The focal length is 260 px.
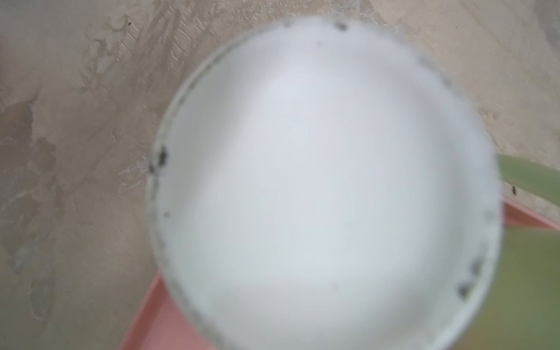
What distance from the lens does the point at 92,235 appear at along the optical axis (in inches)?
5.59

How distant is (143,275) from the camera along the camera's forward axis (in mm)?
142

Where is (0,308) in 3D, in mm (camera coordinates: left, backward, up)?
(151, -136, -67)

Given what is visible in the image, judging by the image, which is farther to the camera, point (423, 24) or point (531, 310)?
point (423, 24)

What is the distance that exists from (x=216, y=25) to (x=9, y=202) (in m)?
0.155

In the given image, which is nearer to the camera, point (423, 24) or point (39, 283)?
point (39, 283)

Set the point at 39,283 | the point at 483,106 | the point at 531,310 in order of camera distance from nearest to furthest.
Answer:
the point at 531,310
the point at 39,283
the point at 483,106

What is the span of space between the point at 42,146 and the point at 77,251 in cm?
6.2

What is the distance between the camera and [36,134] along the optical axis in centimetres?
14.3

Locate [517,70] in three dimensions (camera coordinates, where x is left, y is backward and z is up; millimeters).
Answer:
(-147, -166, 61)

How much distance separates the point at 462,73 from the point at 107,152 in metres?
0.220

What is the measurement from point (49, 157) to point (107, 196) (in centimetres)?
4.1

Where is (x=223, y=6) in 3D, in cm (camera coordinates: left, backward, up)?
(3.7, -15.7, 10.1)

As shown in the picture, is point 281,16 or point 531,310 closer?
point 531,310

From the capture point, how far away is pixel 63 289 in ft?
0.457

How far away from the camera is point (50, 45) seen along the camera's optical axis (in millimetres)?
148

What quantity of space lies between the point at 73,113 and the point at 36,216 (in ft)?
0.192

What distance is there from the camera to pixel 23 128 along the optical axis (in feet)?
0.470

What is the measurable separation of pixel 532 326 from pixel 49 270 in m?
0.212

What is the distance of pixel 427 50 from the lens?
16.4cm

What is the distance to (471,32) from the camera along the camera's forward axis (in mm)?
166

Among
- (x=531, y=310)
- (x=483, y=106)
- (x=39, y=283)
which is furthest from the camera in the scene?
(x=483, y=106)

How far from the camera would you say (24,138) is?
143 mm
